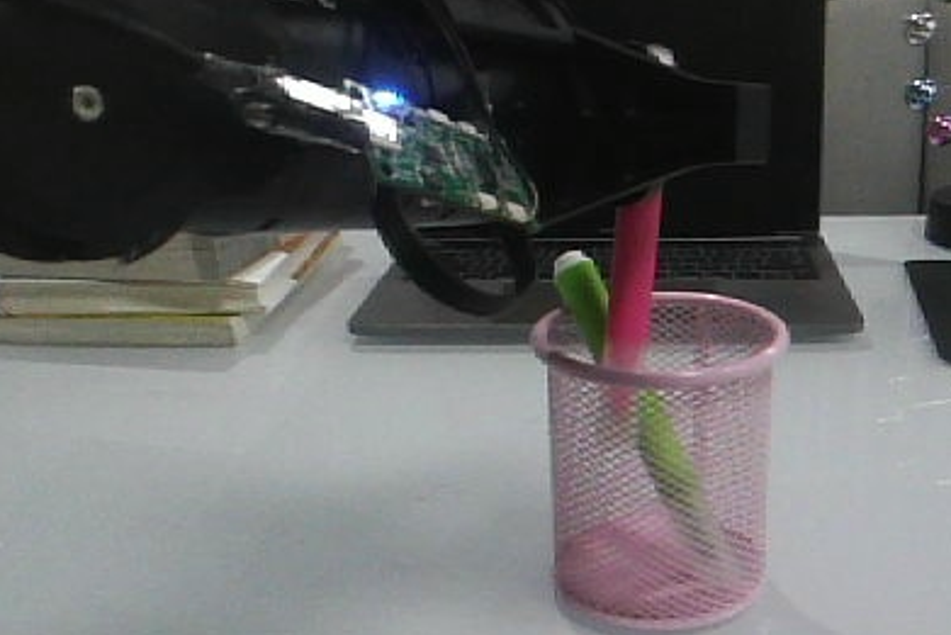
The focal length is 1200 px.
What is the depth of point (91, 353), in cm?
69.8
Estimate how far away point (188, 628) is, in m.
0.431
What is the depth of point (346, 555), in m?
0.478
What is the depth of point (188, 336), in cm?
69.4
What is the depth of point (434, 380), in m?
0.656
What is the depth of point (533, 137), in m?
0.872
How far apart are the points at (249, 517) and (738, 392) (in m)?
0.238
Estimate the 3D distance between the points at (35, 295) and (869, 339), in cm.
48.8
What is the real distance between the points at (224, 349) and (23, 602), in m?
0.271
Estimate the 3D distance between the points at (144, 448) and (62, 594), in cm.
13.7
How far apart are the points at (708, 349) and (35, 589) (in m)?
0.273
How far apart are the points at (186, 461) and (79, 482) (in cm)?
4.6
